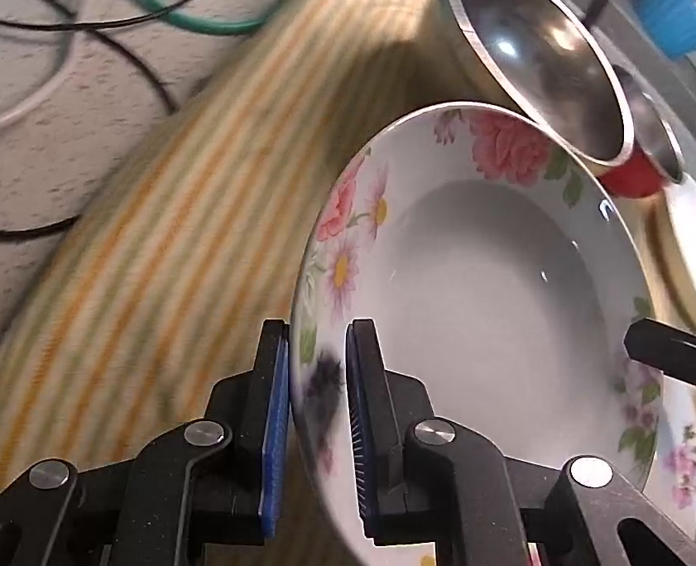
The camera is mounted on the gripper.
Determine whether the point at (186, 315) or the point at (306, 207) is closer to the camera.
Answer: the point at (186, 315)
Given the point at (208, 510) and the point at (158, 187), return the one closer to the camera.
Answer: the point at (208, 510)
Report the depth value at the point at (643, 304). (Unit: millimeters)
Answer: 205 millimetres
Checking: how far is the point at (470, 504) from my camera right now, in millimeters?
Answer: 70 millimetres
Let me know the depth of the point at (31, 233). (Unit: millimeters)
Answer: 182 millimetres
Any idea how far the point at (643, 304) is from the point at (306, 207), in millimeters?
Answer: 161 millimetres
